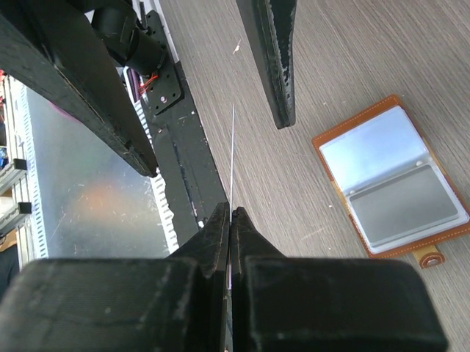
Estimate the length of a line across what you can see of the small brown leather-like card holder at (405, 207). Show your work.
Actual size ≈ 17.5 cm
Opposite edges: (354, 116), (436, 264)
Size in pixels = √((436 - 354)² + (264 - 116)²) = 169 px
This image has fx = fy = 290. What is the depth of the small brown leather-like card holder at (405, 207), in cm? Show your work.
Distance from the camera = focal length · actual size / size in pixels = 290 · 17.5 / 169 = 30.0 cm
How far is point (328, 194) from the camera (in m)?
0.341
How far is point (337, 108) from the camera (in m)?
0.346
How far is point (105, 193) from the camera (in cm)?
54.6
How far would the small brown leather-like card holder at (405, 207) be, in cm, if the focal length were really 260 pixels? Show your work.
Distance from the camera = focal length · actual size / size in pixels = 260 · 17.5 / 169 = 26.9 cm
